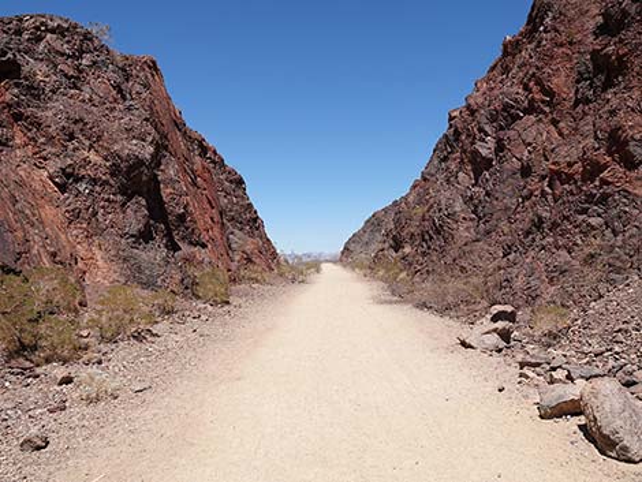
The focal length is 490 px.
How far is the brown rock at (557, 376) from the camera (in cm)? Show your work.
Edge pixels: (547, 375), (569, 375)
True size: about 32.7 cm
Size in pixels = 569 - 547 = 22 px
Depth = focal length * true size / size in pixels = 490 * 32.7 / 22 = 728.3 cm
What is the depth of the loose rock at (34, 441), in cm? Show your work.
Edge pixels: (19, 444), (49, 441)
True size: about 33.2 cm
Size in pixels = sqrt((49 - 19)^2 + (444 - 441)^2) = 30 px
Depth = focal length * true size / size in pixels = 490 * 33.2 / 30 = 542.3 cm
